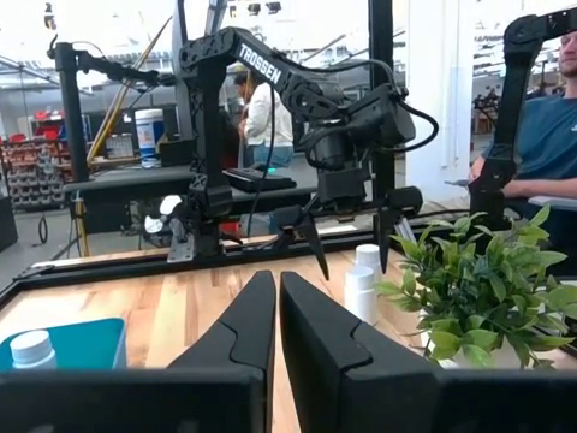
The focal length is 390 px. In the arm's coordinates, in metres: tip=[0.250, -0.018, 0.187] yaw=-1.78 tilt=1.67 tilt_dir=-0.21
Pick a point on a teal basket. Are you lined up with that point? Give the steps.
Teal basket: pixel (89, 342)
Where the gripper would land if lowered vertically: below the image
Gap right in the image ≈ -0.197 m
Gap up in the image ≈ 0.285 m
Image right, in the arm's axes = (cos(yaw), sin(yaw)) = (cos(-1.78), sin(-1.78)) = (-0.208, -0.978)
Image up, in the arm's axes = (-sin(yaw), cos(yaw)) = (0.978, -0.208)
Move = gap right × image right + gap up × image up = -0.197 × (-0.208, -0.978) + 0.285 × (0.978, -0.208) = (0.320, 0.133) m
New position = tip + move = (0.250, -0.018) + (0.320, 0.133) = (0.570, 0.115) m
Distance to move = √(0.320² + 0.133²) = 0.347 m
Lined up (within 0.02 m)? 0.347 ≥ 0.02, so no
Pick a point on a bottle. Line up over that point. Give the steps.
Bottle: pixel (34, 354)
Where the gripper would land if lowered vertically: below the image
Gap right in the image ≈ -0.234 m
Gap up in the image ≈ 0.242 m
Image right, in the arm's axes = (cos(yaw), sin(yaw)) = (cos(-1.78), sin(-1.78)) = (-0.208, -0.978)
Image up, in the arm's axes = (-sin(yaw), cos(yaw)) = (0.978, -0.208)
Move = gap right × image right + gap up × image up = -0.234 × (-0.208, -0.978) + 0.242 × (0.978, -0.208) = (0.285, 0.179) m
New position = tip + move = (0.250, -0.018) + (0.285, 0.179) = (0.535, 0.161) m
Distance to move = √(0.285² + 0.179²) = 0.337 m
Lined up already (within 0.02 m)? 0.337 ≥ 0.02, so no
